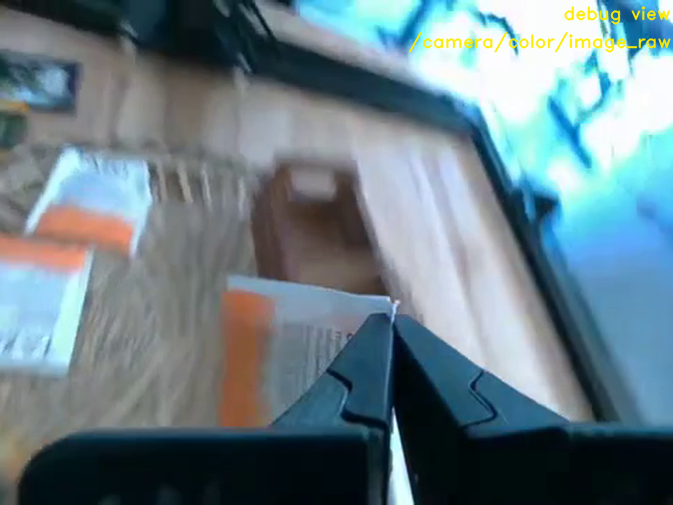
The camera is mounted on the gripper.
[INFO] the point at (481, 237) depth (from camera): 0.484 m
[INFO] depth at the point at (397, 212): 0.454 m
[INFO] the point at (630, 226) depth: 2.651 m
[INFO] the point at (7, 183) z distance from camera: 0.310 m
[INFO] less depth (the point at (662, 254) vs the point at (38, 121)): the point at (38, 121)
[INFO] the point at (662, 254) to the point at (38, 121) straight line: 3.116 m
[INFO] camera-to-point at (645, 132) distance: 3.096 m
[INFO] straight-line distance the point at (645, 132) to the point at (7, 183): 3.767 m
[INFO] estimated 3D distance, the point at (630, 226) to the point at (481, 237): 2.707 m
